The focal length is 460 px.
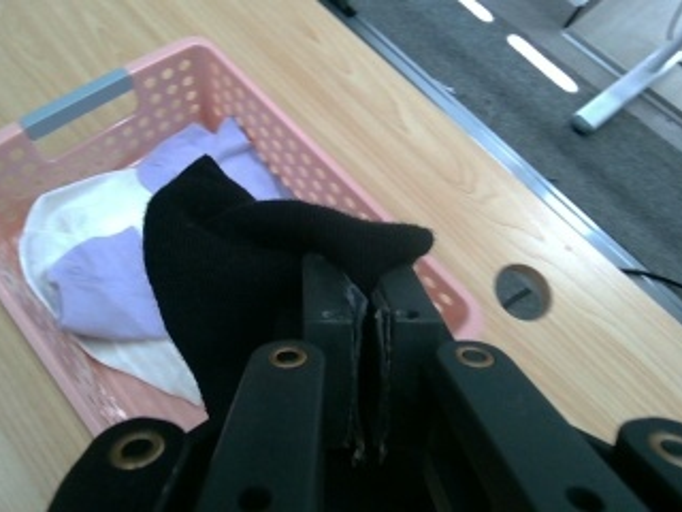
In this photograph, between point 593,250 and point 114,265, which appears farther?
point 593,250

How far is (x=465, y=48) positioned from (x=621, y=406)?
1226mm

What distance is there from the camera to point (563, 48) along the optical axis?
1408mm

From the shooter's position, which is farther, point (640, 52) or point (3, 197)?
point (640, 52)

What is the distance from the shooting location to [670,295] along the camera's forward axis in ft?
3.632

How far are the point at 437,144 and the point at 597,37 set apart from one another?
1326 mm

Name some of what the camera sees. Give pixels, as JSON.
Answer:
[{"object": "black sock", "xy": [226, 265]}]

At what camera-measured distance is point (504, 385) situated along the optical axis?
6.6 centimetres

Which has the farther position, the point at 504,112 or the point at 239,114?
the point at 504,112

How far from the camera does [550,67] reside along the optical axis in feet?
4.499

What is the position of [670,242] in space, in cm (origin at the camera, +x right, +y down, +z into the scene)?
(80.0, -3.4, 117.7)

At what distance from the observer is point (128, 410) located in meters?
0.304

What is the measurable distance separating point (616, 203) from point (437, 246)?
101.7 centimetres

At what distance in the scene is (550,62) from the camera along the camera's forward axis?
137.9cm

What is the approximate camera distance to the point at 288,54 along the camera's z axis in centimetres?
45.0

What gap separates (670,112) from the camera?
1333mm

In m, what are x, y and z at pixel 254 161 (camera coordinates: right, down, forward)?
(-0.071, -0.077, 0.373)

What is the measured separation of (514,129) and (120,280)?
117.4 centimetres
